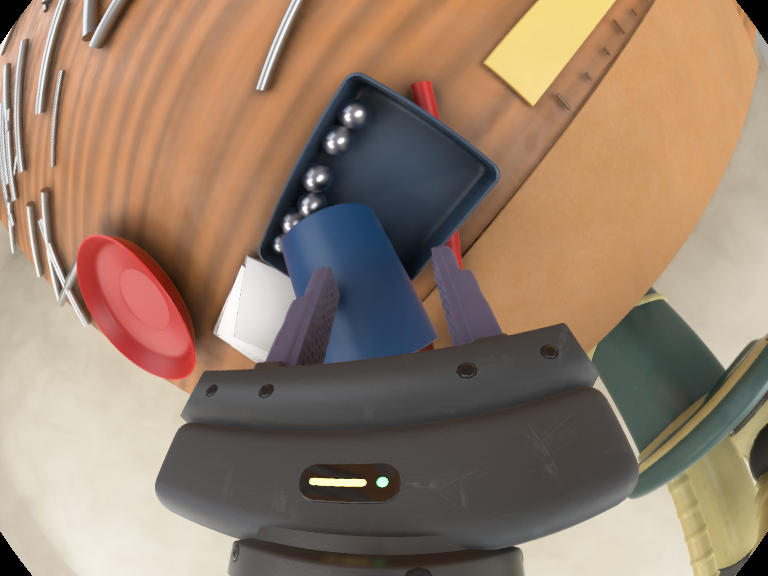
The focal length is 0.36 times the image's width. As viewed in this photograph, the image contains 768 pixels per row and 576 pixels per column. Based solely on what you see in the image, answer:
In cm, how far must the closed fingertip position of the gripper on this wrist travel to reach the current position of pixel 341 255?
3.3

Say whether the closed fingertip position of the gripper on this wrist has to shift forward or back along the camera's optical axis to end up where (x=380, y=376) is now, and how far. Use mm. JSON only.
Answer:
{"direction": "back", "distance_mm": 91}

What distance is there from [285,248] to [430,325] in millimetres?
116

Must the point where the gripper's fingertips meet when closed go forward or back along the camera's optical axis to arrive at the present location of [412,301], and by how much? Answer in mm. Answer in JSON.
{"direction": "forward", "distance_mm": 25}

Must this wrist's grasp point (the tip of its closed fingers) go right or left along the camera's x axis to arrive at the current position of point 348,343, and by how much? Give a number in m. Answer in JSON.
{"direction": "left", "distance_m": 0.021}

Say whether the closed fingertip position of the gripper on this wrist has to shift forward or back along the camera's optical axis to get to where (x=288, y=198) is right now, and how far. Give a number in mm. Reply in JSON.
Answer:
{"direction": "forward", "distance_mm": 65}

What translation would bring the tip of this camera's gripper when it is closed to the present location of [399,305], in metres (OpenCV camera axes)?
(0.010, 0.020, 0.016)

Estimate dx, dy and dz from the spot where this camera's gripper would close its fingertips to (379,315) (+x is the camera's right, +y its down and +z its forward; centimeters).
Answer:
(-0.2, 2.5, 0.8)

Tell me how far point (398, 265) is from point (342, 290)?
0.046 metres

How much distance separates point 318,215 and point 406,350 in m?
0.104

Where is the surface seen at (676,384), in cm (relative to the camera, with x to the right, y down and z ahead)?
(56.2, 18.5, 28.3)

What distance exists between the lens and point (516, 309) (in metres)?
0.303

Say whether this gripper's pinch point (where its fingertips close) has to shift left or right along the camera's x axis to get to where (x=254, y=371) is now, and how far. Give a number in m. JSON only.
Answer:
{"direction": "left", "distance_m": 0.037}

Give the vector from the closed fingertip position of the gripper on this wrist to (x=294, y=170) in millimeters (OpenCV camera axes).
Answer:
(-68, -80, 35)

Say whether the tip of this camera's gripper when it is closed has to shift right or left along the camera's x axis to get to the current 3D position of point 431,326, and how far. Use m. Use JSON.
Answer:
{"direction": "right", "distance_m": 0.032}

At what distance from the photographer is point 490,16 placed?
0.142m

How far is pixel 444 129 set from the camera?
16.3 cm

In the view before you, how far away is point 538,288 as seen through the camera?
0.287 m

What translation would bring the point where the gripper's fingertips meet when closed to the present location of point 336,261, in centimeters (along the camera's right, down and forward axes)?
(-2.9, -0.8, 1.5)

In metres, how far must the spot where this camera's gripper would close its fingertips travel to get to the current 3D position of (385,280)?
0.019
